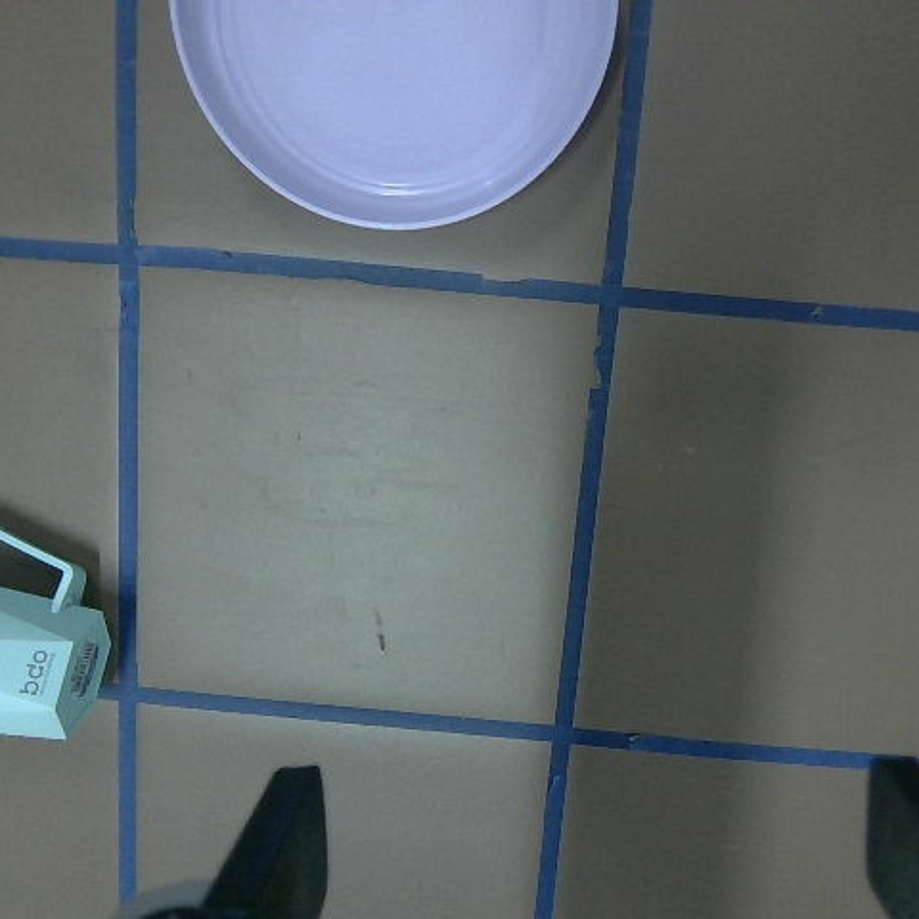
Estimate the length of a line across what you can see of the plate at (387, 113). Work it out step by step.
Real size ~ 17.2 cm
Opposite edges: (205, 114), (584, 114)
Apparent size = 584 - 205 = 379 px
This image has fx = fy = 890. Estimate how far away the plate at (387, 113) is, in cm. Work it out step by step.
Depth = focal length * real size / apparent size = 890 * 17.2 / 379 = 40.4 cm
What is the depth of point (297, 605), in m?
0.478
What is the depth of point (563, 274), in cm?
43.9
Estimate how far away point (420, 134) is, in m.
0.421
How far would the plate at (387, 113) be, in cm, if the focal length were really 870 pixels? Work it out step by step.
Depth = focal length * real size / apparent size = 870 * 17.2 / 379 = 39.5 cm
